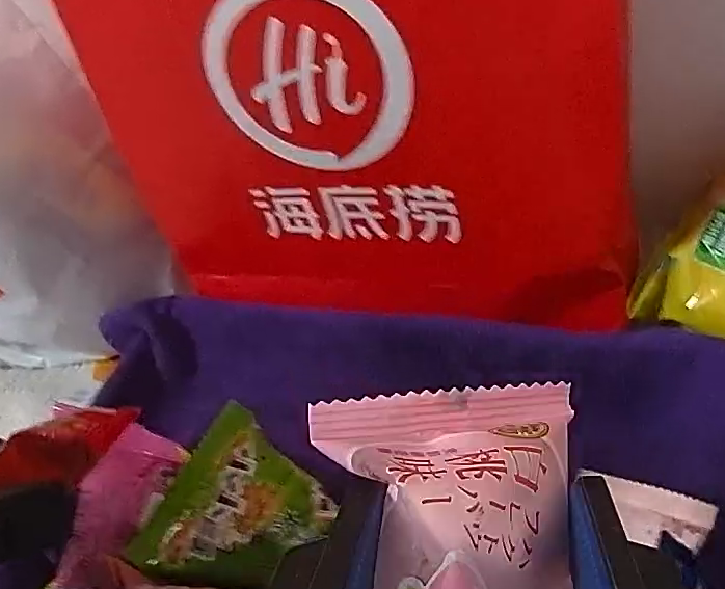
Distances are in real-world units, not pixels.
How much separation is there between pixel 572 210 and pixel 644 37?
0.120 meters

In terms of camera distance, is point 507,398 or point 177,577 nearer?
point 507,398

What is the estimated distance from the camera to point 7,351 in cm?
40.8

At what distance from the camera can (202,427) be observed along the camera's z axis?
1.058 feet

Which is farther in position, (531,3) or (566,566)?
(531,3)

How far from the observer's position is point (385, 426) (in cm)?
12.9

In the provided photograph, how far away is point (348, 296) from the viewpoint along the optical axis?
30.6cm

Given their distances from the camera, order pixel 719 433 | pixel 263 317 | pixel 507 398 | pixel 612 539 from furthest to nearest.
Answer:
1. pixel 263 317
2. pixel 719 433
3. pixel 507 398
4. pixel 612 539

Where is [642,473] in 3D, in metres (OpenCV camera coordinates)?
(0.109, 0.071, 0.229)

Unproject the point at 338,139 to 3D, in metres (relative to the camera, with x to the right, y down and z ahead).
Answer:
(-0.011, -0.060, 0.244)

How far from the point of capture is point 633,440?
0.239 m

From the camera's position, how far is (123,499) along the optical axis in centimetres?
22.4

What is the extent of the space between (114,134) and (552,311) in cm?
21.9

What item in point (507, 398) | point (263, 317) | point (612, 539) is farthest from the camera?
point (263, 317)

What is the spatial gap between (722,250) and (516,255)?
9.4 cm

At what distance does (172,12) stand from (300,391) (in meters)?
0.188

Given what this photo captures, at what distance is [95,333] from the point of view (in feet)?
1.204

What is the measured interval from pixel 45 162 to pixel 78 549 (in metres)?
0.198

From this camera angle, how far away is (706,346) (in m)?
0.234

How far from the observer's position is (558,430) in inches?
4.81

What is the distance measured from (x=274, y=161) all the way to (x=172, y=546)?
156 mm

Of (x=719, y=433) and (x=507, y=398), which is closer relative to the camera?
(x=507, y=398)

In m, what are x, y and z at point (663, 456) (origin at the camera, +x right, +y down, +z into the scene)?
(0.118, 0.065, 0.229)
